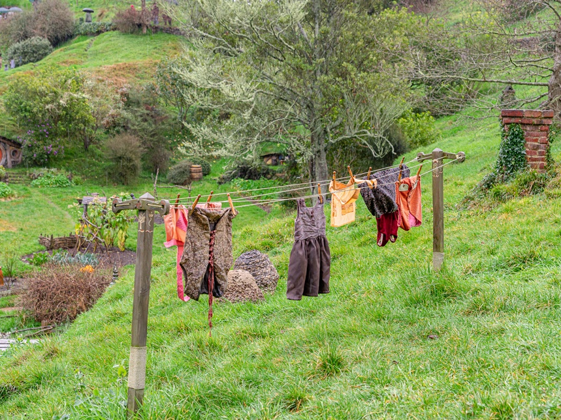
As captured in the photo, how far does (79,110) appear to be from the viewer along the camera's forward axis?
98.0 feet

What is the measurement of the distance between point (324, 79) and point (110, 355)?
12.1 meters

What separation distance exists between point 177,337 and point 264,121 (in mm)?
11688

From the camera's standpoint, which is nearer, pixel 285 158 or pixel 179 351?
pixel 179 351

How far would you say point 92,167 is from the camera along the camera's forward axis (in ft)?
98.6

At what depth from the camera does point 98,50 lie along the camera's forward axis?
150 ft

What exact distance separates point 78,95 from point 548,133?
26.7 m

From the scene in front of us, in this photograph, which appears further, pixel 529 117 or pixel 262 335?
pixel 529 117

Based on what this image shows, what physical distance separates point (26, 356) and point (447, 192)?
783cm

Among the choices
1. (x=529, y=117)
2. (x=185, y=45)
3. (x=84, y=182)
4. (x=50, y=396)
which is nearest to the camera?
(x=50, y=396)

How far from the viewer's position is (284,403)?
3.84 metres

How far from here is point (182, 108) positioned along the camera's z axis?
115 ft

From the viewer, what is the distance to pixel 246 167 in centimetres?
2806

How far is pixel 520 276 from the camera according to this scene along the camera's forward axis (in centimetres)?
536

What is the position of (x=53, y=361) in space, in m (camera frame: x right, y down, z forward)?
(-2.69, 1.80, 6.31)

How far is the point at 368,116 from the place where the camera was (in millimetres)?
17244

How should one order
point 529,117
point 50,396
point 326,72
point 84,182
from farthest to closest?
point 84,182 > point 326,72 > point 529,117 > point 50,396

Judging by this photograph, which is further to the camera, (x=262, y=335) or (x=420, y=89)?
(x=420, y=89)

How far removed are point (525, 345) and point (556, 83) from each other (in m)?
9.49

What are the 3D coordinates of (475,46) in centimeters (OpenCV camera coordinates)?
(480, -403, 1285)

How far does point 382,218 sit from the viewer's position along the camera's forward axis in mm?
5789

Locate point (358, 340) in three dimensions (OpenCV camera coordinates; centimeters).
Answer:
(70, 117, 471)

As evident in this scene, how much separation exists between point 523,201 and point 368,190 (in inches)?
151
